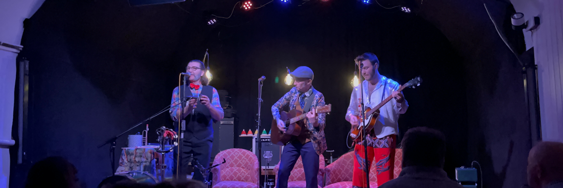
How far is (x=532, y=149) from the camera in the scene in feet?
6.32

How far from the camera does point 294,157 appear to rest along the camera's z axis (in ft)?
13.8

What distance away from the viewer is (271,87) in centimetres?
891

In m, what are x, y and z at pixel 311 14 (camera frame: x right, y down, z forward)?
(0.69, -1.82, 8.18)

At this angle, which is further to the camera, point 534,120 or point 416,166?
point 534,120

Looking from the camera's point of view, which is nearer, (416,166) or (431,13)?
(416,166)

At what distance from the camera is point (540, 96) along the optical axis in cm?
392

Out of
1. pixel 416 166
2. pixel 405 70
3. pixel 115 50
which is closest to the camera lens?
pixel 416 166

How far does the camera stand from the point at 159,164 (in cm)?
608

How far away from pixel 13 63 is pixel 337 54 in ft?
19.9

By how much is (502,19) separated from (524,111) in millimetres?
1174

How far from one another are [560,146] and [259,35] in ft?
24.1

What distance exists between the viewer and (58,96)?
15.4 feet

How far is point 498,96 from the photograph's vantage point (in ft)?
16.2

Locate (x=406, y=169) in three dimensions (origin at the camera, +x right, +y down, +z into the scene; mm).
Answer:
(613, 367, 1745)

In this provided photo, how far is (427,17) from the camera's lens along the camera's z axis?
6566 millimetres

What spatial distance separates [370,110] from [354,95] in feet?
1.03

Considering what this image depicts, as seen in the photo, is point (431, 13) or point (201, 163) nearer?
point (201, 163)

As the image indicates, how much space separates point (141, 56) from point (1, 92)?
272cm

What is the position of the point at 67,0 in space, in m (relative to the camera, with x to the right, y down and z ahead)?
(-2.80, -1.22, 4.66)

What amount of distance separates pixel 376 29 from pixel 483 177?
11.9 feet

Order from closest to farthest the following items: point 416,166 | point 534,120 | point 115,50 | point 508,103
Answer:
point 416,166, point 534,120, point 508,103, point 115,50

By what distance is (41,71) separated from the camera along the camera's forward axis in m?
4.42
